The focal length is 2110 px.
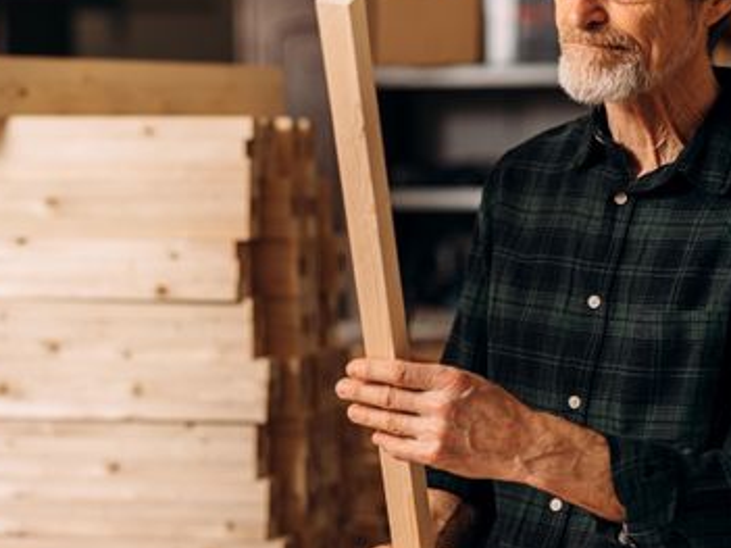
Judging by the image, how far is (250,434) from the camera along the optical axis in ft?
11.3

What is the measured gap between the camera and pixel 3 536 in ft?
11.6

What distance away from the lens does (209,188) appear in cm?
343

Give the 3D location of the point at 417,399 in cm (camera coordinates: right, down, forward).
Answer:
(5, 13, 219)

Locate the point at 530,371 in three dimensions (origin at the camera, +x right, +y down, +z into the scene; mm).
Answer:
(206, 123, 2645)

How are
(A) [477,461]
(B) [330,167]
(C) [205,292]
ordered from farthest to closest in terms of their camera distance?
(B) [330,167] → (C) [205,292] → (A) [477,461]

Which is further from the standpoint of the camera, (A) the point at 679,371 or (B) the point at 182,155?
(B) the point at 182,155

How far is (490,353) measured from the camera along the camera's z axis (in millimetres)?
2705

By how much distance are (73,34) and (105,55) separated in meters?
0.15

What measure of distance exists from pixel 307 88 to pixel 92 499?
13.6 feet

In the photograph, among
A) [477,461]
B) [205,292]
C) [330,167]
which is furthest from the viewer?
[330,167]

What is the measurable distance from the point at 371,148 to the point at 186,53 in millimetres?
5821

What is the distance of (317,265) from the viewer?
3.75 meters

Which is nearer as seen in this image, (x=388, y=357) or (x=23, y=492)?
(x=388, y=357)

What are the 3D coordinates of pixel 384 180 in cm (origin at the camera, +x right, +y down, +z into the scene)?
(2, -10, 221)

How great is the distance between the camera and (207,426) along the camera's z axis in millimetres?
3440

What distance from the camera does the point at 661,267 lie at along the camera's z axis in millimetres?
2547

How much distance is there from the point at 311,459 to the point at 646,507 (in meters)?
1.41

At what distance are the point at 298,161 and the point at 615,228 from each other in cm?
112

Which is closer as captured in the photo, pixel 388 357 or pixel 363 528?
pixel 388 357

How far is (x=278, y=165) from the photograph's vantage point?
11.7 feet

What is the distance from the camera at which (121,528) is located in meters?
3.48

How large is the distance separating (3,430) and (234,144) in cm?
62
